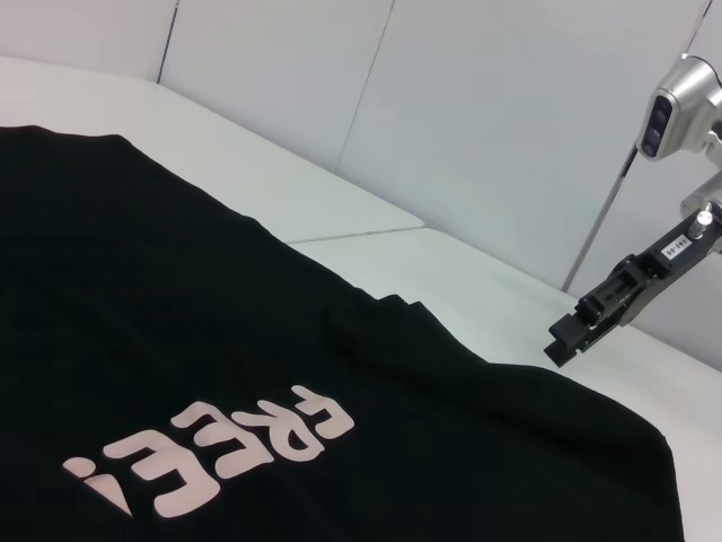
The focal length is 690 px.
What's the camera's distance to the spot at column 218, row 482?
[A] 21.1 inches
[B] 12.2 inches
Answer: B
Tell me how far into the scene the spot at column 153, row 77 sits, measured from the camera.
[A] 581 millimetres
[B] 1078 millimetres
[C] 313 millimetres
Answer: B
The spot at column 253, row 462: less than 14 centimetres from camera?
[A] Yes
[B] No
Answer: B
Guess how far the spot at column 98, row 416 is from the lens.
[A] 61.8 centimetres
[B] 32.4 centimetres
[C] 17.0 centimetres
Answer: B
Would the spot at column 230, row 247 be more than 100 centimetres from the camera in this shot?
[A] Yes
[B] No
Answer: B
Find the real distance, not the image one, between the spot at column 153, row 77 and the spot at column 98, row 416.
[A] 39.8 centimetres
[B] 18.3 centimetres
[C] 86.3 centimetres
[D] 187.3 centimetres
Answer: C
